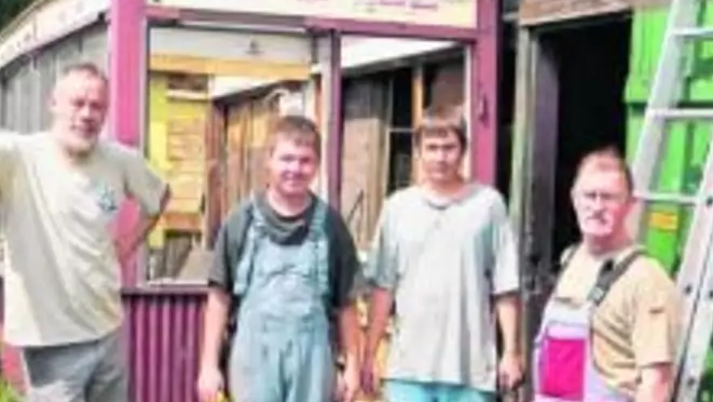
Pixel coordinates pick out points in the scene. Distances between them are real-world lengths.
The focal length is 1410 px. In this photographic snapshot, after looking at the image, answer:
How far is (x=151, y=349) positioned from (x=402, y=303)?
162cm

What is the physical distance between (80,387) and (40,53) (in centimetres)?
392

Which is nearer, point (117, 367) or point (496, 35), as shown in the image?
point (117, 367)

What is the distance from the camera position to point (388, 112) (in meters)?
8.36

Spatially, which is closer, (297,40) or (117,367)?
(117,367)

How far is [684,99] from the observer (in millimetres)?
5434

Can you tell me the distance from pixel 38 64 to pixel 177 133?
8.50 feet

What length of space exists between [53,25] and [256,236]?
3.10 metres

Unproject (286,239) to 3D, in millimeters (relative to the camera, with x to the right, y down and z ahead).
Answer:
(-262, 143, 5250)

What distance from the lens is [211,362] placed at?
5268 millimetres

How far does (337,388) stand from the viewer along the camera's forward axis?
17.7ft

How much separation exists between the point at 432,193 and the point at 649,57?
3.59ft

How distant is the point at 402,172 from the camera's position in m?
8.51

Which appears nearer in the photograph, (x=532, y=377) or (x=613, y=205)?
(x=613, y=205)

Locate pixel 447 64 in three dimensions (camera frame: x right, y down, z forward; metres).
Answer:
(0.47, -0.70, 7.35)

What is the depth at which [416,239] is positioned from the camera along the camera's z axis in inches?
210

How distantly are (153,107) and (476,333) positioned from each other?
6.44ft

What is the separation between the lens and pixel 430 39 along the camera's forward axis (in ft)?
22.3

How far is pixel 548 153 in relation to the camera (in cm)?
670

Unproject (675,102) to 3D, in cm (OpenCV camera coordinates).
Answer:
(121, -37, 542)

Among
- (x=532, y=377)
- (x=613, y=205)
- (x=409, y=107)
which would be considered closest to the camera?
(x=613, y=205)

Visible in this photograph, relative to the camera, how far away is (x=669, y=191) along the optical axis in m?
5.38

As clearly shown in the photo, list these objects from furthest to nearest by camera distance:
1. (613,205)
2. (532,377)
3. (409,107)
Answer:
(409,107) → (532,377) → (613,205)
